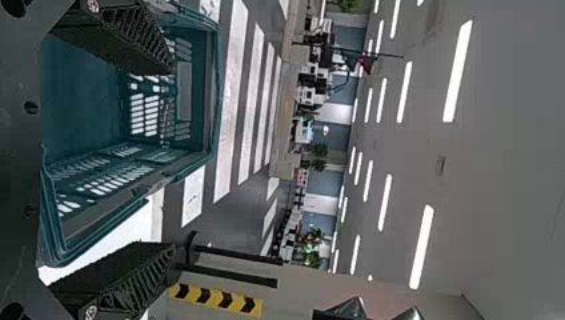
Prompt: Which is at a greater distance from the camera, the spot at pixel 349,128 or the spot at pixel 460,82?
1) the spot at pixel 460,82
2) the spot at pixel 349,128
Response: 2

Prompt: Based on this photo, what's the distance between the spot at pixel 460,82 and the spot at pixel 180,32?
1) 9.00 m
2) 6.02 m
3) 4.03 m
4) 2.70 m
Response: 3

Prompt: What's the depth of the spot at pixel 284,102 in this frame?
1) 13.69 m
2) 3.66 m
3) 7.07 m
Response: 3

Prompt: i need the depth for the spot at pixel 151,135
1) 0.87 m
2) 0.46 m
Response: 2

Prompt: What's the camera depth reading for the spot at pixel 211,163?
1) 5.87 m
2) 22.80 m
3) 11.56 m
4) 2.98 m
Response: 4

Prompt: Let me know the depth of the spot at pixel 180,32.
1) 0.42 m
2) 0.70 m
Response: 1

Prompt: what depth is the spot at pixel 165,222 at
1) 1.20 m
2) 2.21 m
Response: 2

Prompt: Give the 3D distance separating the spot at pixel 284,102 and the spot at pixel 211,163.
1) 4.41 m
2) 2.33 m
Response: 1

